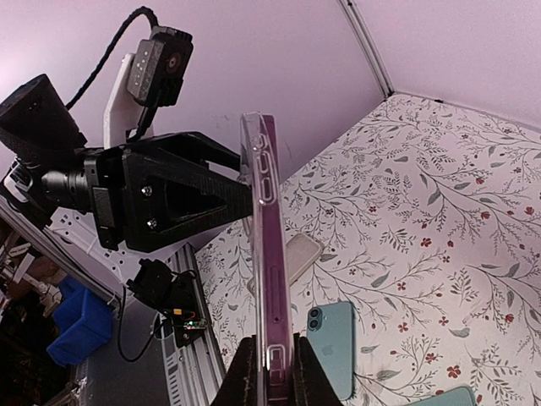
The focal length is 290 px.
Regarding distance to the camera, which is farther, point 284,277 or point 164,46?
point 164,46

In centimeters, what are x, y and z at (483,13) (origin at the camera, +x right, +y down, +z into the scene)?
(37.4, -33.0, 33.5)

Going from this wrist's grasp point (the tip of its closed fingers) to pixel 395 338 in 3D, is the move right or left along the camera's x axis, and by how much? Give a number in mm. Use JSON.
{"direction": "right", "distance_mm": 158}

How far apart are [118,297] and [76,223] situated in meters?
0.414

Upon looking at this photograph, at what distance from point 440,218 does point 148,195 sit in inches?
16.36

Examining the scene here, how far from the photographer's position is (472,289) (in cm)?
29.9

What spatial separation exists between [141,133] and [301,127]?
60.8cm

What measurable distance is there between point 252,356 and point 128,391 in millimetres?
633

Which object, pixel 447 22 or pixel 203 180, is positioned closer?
pixel 203 180

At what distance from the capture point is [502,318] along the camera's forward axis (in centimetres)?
24.9

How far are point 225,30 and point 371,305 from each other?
62.5 centimetres

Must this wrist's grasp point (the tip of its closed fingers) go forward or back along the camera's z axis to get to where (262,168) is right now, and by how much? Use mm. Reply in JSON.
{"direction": "forward", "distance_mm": 24}

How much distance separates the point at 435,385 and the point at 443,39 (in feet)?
2.025

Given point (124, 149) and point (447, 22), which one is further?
point (447, 22)

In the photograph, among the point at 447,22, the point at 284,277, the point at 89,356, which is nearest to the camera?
the point at 284,277

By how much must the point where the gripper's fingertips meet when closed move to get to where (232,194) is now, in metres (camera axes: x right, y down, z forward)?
(-0.023, -0.057, 0.064)

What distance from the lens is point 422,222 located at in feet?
1.365

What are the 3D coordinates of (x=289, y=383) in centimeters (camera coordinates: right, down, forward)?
(0.5, 4.7, 6.5)

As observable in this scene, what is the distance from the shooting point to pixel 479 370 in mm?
228

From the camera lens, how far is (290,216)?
609 mm

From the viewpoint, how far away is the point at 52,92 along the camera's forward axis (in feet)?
0.533

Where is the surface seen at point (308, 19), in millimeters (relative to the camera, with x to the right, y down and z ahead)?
(92, -458, 625)

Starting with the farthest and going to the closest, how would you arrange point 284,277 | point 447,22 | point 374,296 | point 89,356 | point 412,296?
point 89,356 → point 447,22 → point 374,296 → point 412,296 → point 284,277

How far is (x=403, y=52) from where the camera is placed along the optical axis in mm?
606

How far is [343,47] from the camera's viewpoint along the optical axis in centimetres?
68.9

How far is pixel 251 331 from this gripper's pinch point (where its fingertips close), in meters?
0.398

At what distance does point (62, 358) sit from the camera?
599mm
